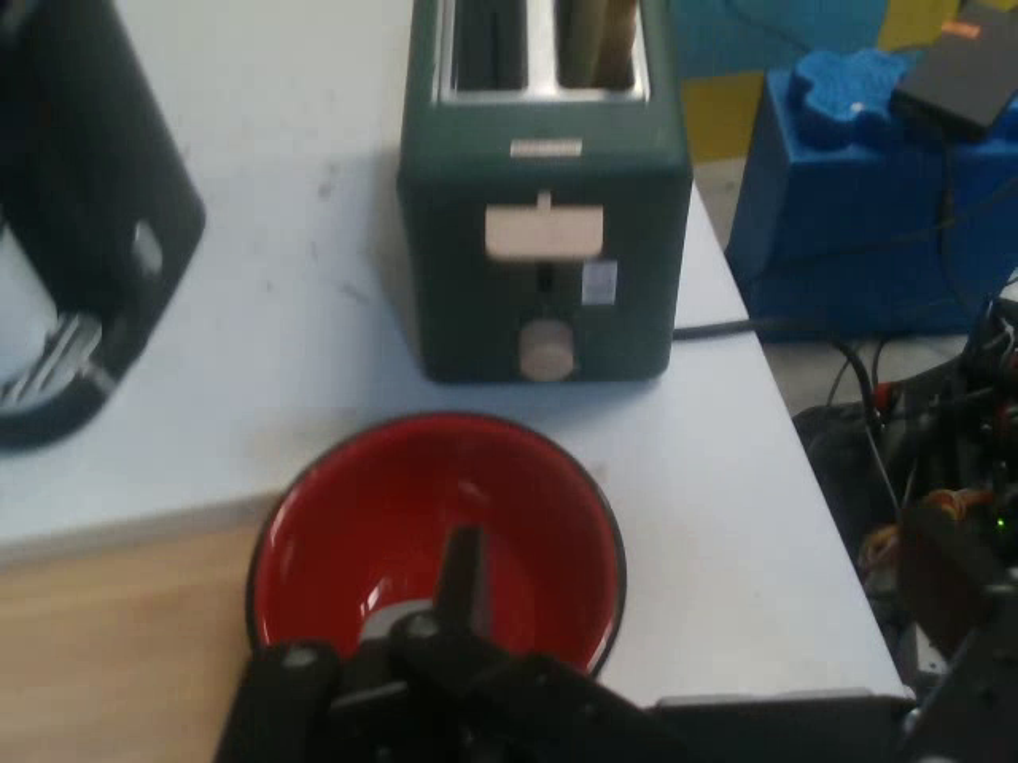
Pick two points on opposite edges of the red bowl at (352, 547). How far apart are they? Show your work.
Real span ≈ 15.4 cm
Edges: (266, 525), (622, 550)
Apparent span = √((622 - 266)² + (550 - 525)²) = 357 px
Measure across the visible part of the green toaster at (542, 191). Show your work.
Real span ≈ 12.3 cm
Edges: (400, 191), (689, 191)
Apparent span = 689 - 400 = 289 px
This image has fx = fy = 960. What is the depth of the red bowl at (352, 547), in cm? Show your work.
Distance = focal length × real span / apparent span = 960 × 15.4 / 357 = 41.4 cm
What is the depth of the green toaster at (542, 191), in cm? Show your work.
Distance = focal length × real span / apparent span = 960 × 12.3 / 289 = 40.9 cm
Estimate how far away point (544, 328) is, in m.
0.47
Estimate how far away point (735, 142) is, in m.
1.43
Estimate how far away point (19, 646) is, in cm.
44.6
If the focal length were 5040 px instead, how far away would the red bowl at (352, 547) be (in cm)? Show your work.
Distance = focal length × real span / apparent span = 5040 × 15.4 / 357 = 217.4 cm
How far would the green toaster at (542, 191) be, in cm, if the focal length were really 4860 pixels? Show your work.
Distance = focal length × real span / apparent span = 4860 × 12.3 / 289 = 206.8 cm
